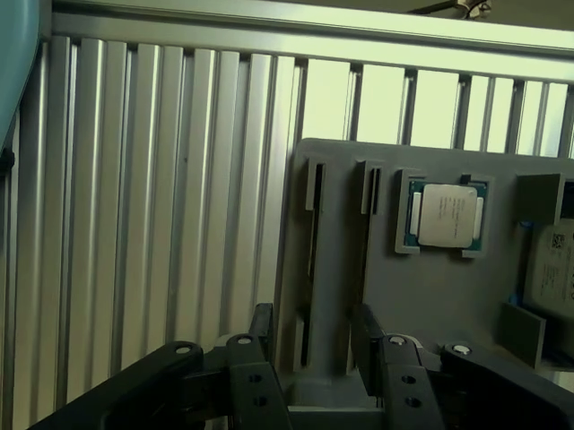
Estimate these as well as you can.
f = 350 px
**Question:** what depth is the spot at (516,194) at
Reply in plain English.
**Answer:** It's roughly 25.2 cm from the lens.

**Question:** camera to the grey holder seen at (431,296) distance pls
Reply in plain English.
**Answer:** Maybe 25.7 cm.

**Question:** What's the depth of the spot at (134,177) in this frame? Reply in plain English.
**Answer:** About 25.8 cm from the camera.

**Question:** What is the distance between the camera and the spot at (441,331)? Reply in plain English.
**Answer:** 25.9 cm, roughly.

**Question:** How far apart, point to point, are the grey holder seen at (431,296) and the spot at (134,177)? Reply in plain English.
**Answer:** 23.4 cm or so.

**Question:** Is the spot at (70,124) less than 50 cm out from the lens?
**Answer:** yes

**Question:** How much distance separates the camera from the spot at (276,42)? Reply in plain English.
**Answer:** Looks like 25.2 cm.

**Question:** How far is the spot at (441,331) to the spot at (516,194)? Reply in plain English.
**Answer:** ~11.3 cm

